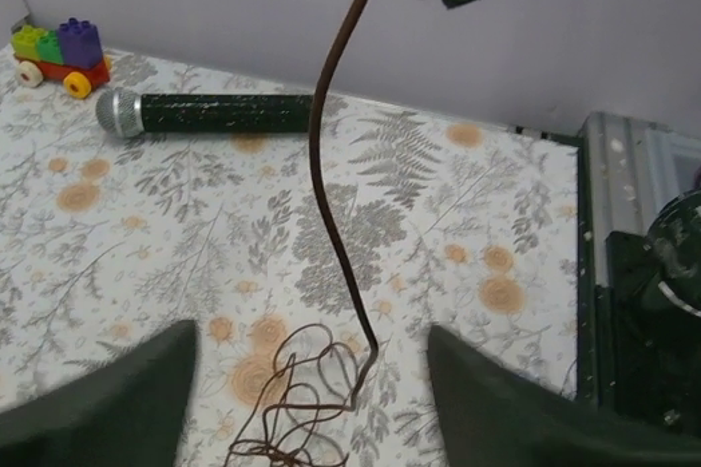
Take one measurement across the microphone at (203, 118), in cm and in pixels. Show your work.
Physical span: about 3.8 cm
Edges: (203, 133), (204, 95)
Span in pixels = sqrt((204 - 203)^2 + (133 - 95)^2) = 38 px
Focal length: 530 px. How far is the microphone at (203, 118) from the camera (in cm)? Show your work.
Depth = focal length * physical span / span in pixels = 530 * 3.8 / 38 = 53.0 cm
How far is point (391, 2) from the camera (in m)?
0.572
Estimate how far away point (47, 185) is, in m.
0.512
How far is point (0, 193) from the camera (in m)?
0.503
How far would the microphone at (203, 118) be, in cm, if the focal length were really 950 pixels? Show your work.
Depth = focal length * physical span / span in pixels = 950 * 3.8 / 38 = 95.0 cm
